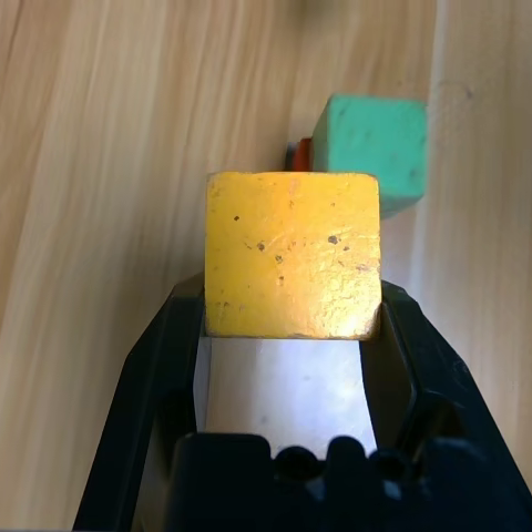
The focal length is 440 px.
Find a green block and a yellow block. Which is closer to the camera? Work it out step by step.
Green block: at (370, 135), depth ~ 17.6 cm
Yellow block: at (294, 255), depth ~ 10.4 cm
Comparison: 10.4 < 17.6
Answer: yellow block
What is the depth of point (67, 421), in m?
0.228
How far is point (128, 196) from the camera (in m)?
0.246
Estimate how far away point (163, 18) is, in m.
0.261
